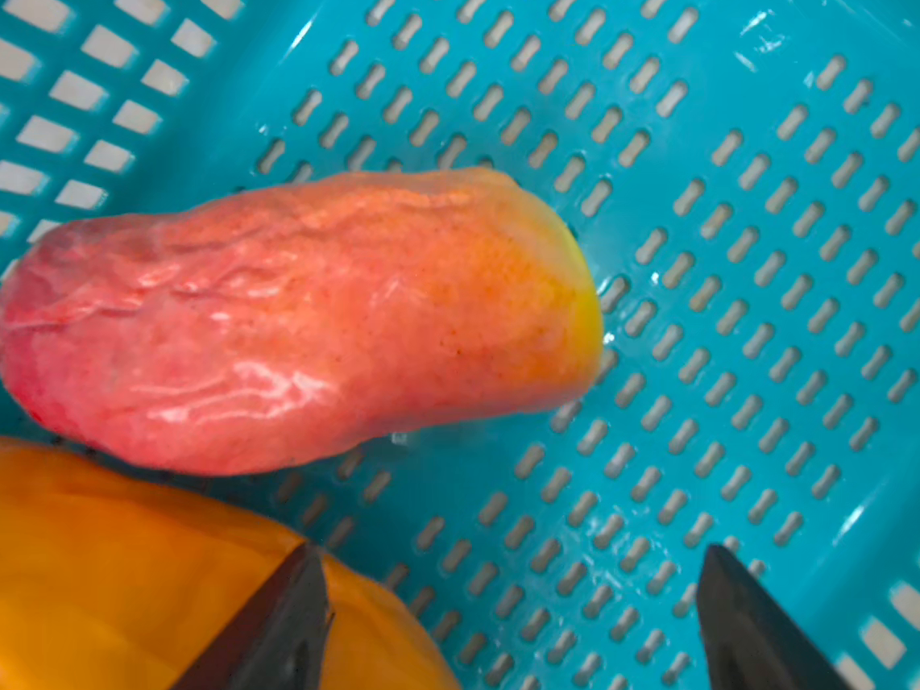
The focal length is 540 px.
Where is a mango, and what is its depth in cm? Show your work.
Location: (271, 327)
Edge pixels: (1, 376), (589, 272)
Size in the image = √((589 - 1)² + (376 - 272)²) = 597 px
Physical size ≈ 10.9 cm
Depth = focal length × physical size / size in the image = 540 × 10.9 / 597 = 9.9 cm
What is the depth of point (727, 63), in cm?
13.6
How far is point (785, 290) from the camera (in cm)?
13.9
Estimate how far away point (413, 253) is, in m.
0.095
